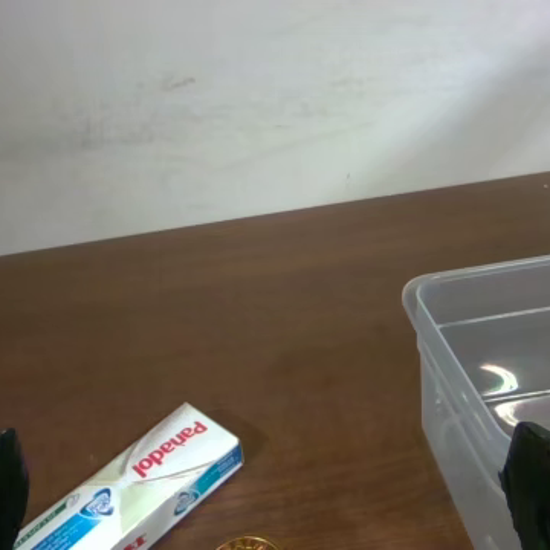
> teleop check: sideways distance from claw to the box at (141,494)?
left by 6.7 centimetres
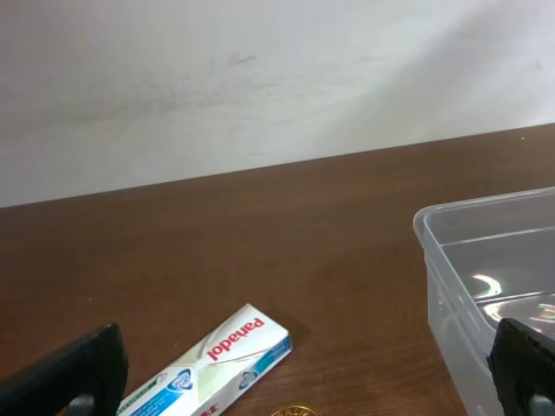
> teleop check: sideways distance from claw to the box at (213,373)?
left by 6.7 centimetres
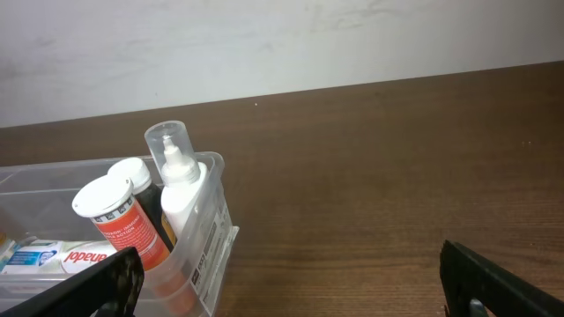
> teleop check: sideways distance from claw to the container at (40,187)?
left by 26.4 centimetres
